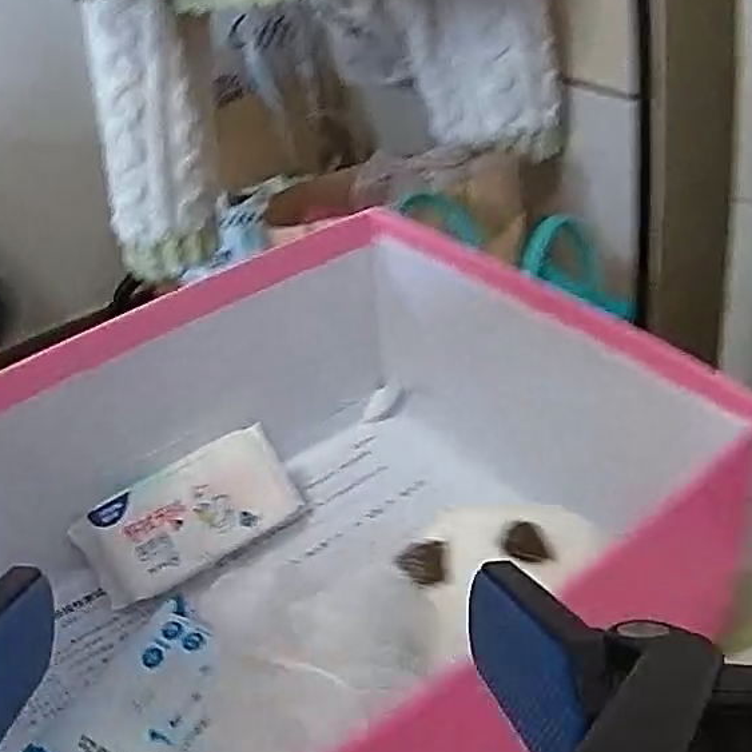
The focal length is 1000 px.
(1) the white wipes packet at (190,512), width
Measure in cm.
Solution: roughly 5 cm
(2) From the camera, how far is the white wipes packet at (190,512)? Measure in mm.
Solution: The camera is 398 mm from the white wipes packet at (190,512).
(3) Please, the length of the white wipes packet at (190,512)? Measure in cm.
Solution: 9 cm end to end.
